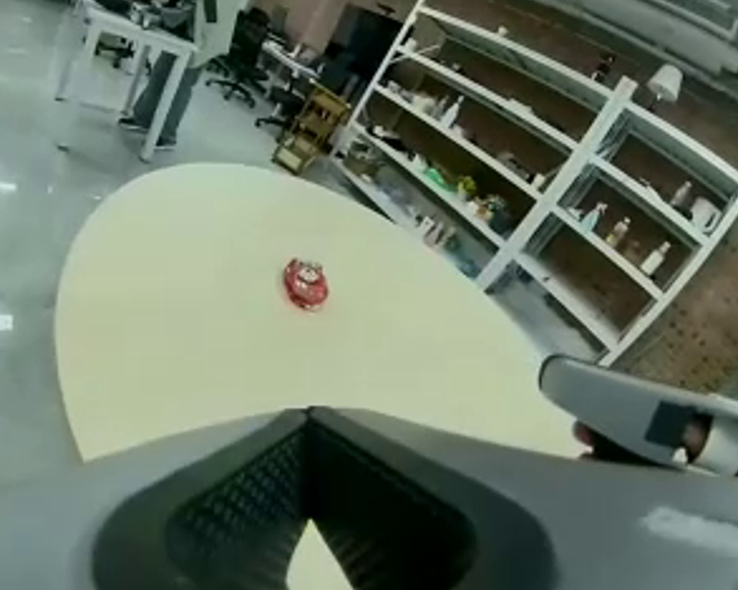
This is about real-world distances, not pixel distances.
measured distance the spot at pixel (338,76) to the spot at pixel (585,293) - 3.27 m
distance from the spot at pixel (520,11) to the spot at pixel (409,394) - 4.01 m
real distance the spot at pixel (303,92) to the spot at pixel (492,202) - 2.50 m
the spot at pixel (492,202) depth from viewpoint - 2.96 m
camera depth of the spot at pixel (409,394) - 0.55 m
